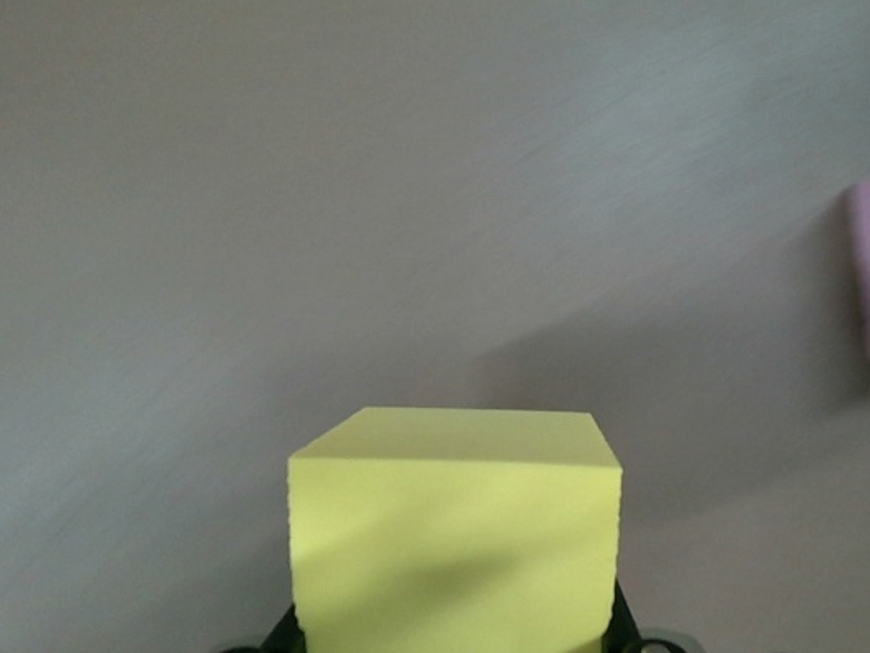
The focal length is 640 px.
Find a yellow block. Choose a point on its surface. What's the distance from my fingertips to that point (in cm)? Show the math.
Where the fingertips would meet: at (463, 592), depth ≈ 16.4 cm
Yellow block: at (456, 529), depth ≈ 11.7 cm
Forward = object depth - fingertip depth = 11.7 - 16.4 = -4.7 cm
Right of the fingertips ≈ 0.2 cm
Down from the fingertips ≈ -2.9 cm
Total distance = √(forward² + right² + down²) = √((-4.7)² + 0.2² + (-2.9)²) = 5.5 cm
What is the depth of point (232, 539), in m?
0.230
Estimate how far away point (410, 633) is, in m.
0.120
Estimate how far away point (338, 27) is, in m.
0.210
